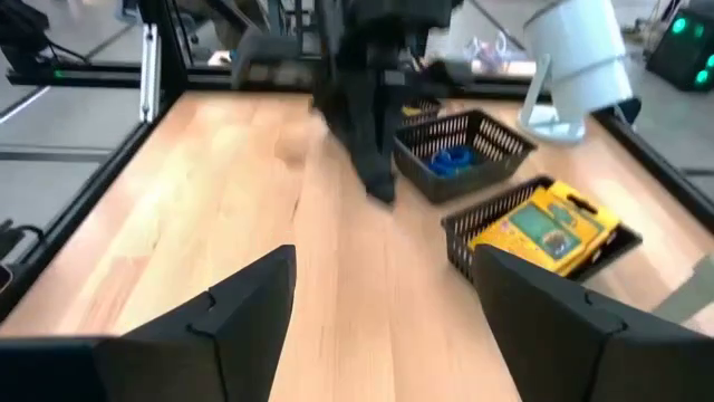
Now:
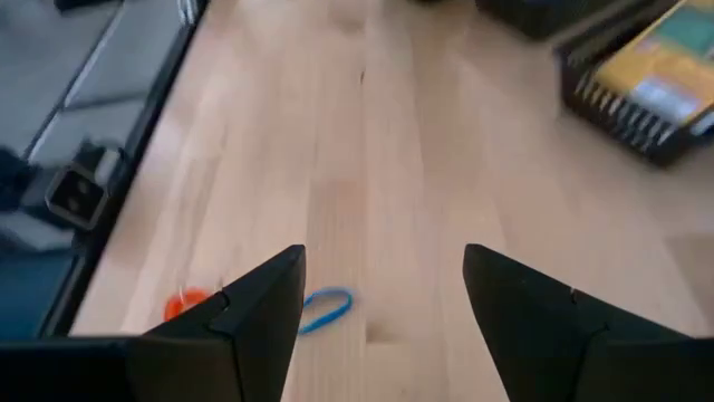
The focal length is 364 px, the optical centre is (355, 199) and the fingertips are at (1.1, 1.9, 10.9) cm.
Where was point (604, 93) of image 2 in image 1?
[476, 257]
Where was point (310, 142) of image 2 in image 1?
[239, 257]
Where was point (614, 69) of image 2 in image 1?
[484, 240]
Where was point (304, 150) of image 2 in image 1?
[231, 263]
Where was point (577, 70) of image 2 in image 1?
[459, 237]
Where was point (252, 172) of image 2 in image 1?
[179, 275]
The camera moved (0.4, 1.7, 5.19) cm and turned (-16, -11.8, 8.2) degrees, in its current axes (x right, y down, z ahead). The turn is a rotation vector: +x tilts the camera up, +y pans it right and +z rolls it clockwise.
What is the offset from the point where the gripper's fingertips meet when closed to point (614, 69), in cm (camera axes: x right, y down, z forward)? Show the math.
Match in image 1: (484, 240)
Lens distortion: small
Corrected for the turn = (484, 240) rotated by (16, 11.8, -8.2) degrees = (577, 109)
Disparity in y = 109 - 69 = 40 px
Pixels from centre = 109 - 199 = -90 px
Depth = (focal length * move down - pixels from centre * move ahead) / disparity = (364 * 1.7 - (-90) * 5.19) / 40 = (618.8 - (-467.1)) / 40 = 1085.9 / 40 = 27.1 cm
Right of the camera: about 19.4 cm
Down from the camera: about -9.8 cm
Offset = (right, down, depth) - fingertips = (19.4, -9.8, 27.1) - (1.1, 1.9, 10.9) = (18.3, -11.7, 16.2) cm
If I closed now, would that point be between the fingertips? no
